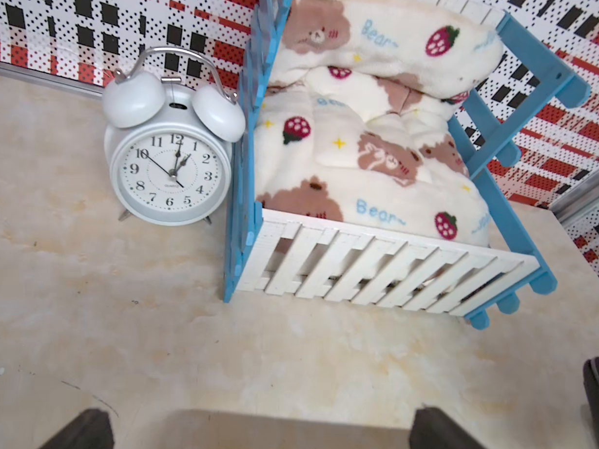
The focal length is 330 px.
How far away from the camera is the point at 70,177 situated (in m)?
0.312

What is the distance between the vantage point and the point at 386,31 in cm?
38.0

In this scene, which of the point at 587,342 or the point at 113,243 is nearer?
the point at 113,243

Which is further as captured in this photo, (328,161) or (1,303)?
(328,161)

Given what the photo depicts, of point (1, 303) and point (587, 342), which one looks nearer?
point (1, 303)

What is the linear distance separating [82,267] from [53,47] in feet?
1.057

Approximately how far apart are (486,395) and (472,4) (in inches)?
15.99

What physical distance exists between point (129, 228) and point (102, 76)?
0.857 feet

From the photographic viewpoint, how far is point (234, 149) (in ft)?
1.088

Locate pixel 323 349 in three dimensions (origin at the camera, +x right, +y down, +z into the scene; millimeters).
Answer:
(21, 113, 315)

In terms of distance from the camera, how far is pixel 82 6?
38.5 cm

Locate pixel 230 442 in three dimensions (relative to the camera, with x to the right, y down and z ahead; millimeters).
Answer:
(-53, 154, 235)

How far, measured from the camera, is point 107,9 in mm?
392

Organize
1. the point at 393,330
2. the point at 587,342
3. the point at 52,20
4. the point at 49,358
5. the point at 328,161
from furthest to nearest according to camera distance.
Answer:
the point at 587,342 → the point at 52,20 → the point at 393,330 → the point at 328,161 → the point at 49,358

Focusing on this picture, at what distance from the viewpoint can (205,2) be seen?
0.404m

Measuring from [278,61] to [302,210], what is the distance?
0.583 feet

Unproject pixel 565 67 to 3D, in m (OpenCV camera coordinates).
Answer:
(0.249, -0.138, 0.356)

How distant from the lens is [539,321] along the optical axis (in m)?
0.474

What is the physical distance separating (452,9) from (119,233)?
433mm

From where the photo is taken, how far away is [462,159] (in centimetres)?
43.2

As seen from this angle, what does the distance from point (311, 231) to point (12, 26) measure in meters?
0.461

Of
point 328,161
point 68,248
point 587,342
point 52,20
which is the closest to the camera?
point 68,248

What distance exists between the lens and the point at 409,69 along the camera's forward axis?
42.0 cm
